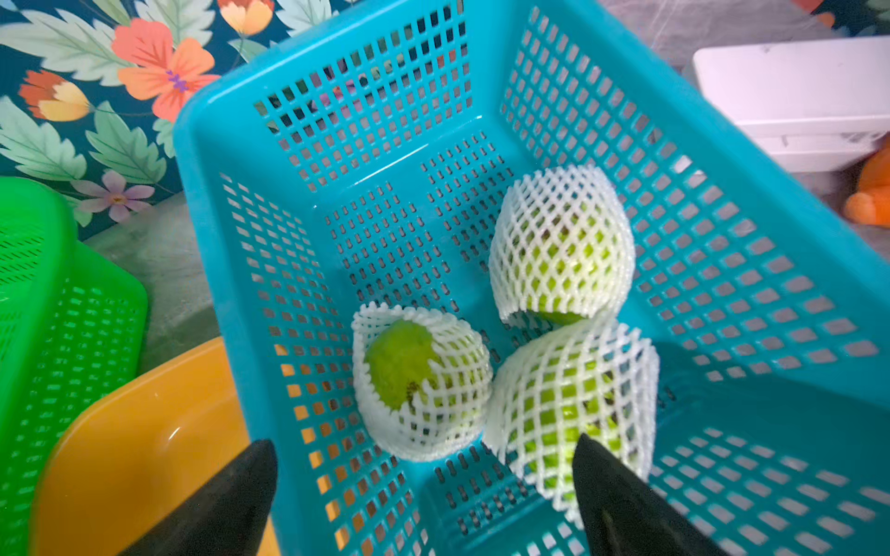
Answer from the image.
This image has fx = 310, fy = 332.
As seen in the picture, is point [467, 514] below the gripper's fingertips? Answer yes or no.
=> yes
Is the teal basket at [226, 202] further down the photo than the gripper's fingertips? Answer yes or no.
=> no
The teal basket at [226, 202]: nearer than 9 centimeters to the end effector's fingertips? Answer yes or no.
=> no
